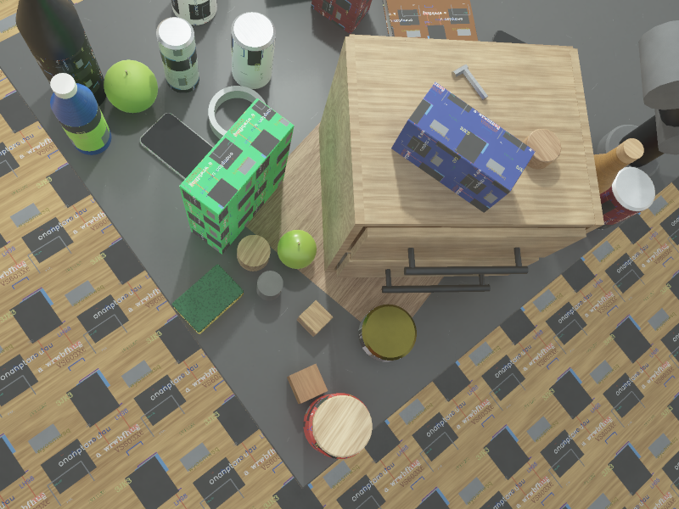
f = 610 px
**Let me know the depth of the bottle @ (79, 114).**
The distance between the lens and the bottle @ (79, 114) is 83.6 centimetres.

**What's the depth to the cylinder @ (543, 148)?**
Seen from the camera, the cylinder @ (543, 148) lies at a depth of 74.7 centimetres.

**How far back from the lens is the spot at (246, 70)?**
The estimated depth of the spot at (246, 70) from the camera is 96.2 centimetres.

